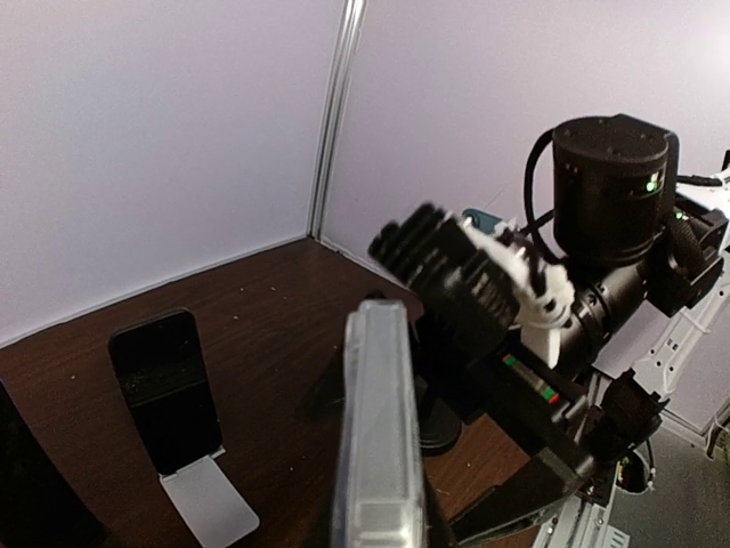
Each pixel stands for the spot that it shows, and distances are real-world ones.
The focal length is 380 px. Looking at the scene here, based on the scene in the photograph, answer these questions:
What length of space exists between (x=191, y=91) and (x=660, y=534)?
0.973m

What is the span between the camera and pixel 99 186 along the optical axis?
491 mm

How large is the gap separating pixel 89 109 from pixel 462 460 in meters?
0.709

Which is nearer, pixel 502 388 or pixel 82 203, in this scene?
pixel 502 388

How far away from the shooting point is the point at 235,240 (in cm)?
78.7

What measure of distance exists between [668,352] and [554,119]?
0.421 metres

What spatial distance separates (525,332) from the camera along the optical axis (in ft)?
0.481

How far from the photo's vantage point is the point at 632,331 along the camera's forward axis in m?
0.598

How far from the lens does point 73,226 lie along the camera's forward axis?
0.476m

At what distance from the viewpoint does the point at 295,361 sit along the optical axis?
0.512 m

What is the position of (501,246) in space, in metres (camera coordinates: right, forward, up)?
(0.036, 0.104, 0.011)

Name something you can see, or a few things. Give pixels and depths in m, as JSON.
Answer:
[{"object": "pale stand", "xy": [212, 505], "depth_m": 0.311}]

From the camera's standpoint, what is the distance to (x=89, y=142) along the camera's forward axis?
0.444m

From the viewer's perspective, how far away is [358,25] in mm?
717

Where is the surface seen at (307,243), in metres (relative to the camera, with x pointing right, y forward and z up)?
(-0.144, 0.806, 0.090)

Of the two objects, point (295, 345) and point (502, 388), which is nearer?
point (502, 388)

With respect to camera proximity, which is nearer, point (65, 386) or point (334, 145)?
point (65, 386)

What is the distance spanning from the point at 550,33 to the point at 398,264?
658 millimetres
